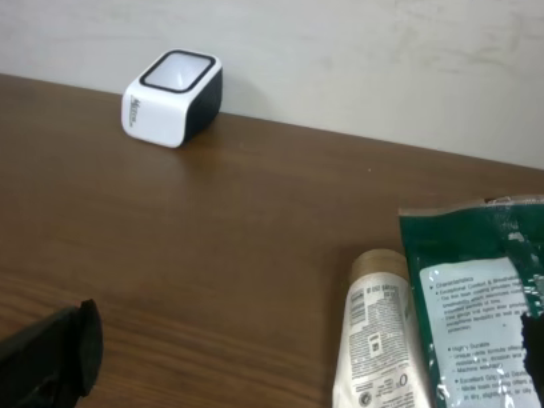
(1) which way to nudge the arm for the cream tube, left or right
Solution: Right.
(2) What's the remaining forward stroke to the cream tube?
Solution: 104 millimetres.
